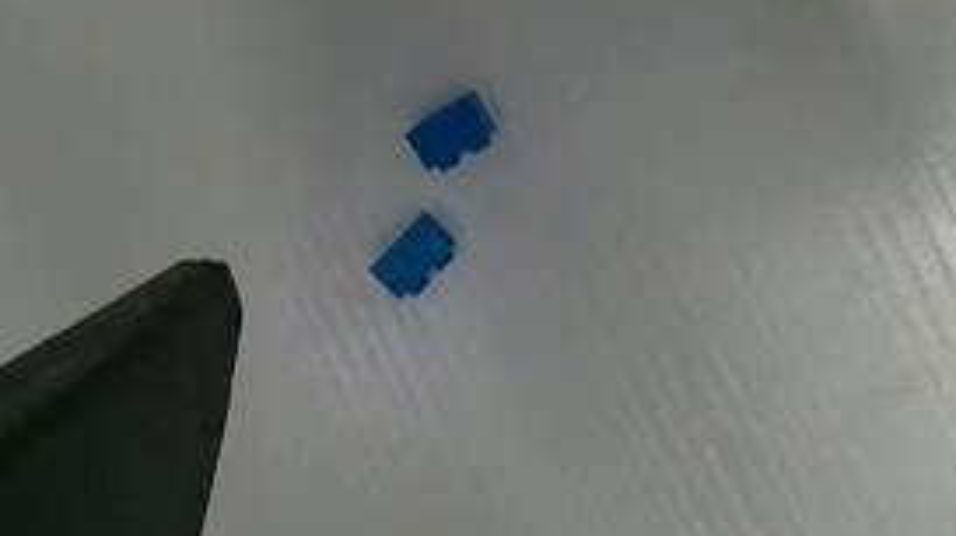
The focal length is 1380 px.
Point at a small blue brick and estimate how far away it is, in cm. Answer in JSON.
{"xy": [463, 127], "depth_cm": 28.6}
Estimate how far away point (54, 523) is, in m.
0.100
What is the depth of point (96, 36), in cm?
29.6
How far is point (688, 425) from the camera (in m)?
0.295
